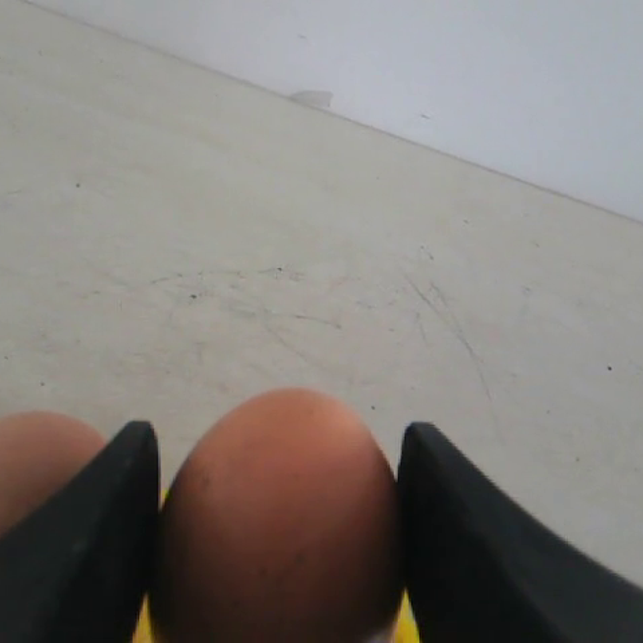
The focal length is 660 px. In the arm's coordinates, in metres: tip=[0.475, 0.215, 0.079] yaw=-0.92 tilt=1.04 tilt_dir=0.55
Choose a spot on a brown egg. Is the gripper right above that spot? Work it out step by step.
Brown egg: pixel (277, 521)
Where the gripper would land: (279, 468)
Error right in the image: about -0.004 m
Error up in the image: about -0.016 m
Image right, in the arm's axes = (cos(yaw), sin(yaw)) = (cos(-0.92), sin(-0.92)) = (0.606, -0.796)
Image up, in the arm's axes = (-sin(yaw), cos(yaw)) = (0.796, 0.606)
Move = error right * image right + error up * image up = -0.004 * (0.606, -0.796) + (-0.016) * (0.796, 0.606) = (-0.015, -0.007) m
Target = tip + move = (0.475, 0.215) + (-0.015, -0.007) = (0.460, 0.208) m
Length of the move = sqrt((-0.015)^2 + (-0.007)^2) = 0.017 m
Lined up (within 0.02 m)? 0.017 < 0.02, so yes
